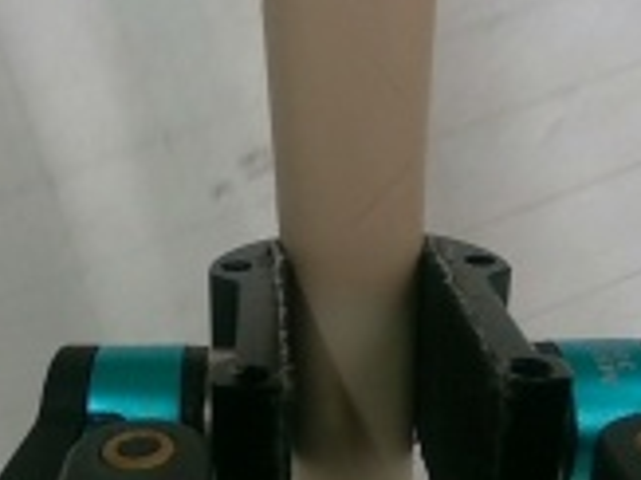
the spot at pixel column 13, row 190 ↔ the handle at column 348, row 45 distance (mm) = 103
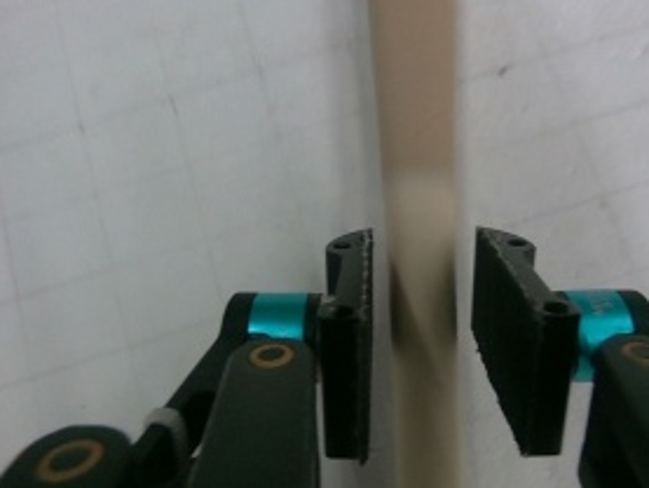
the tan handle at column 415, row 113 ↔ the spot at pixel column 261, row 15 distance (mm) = 58
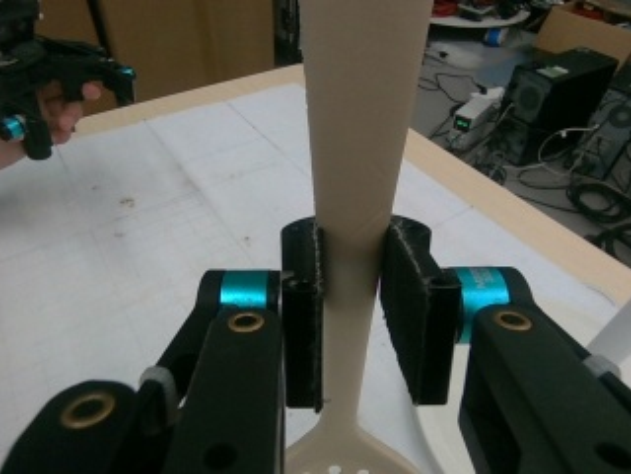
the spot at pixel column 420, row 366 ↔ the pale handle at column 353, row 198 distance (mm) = 35
